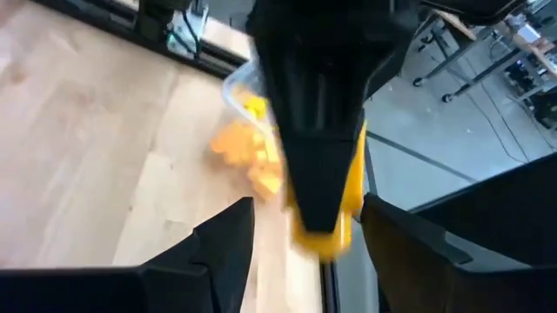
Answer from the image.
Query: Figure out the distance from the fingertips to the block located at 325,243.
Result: Something like 1.6 cm.
